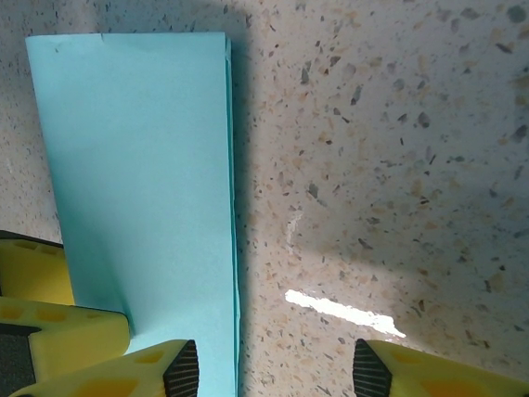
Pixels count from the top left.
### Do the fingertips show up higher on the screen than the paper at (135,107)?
No.

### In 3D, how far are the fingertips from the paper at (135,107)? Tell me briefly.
Straight-line range from the fingertips to the paper: 94 millimeters.

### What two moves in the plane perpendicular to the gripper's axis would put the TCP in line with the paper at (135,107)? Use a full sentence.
The in-plane displacement from the gripper axis to the paper at (135,107) amounts to 48 millimeters left and 53 millimeters up.

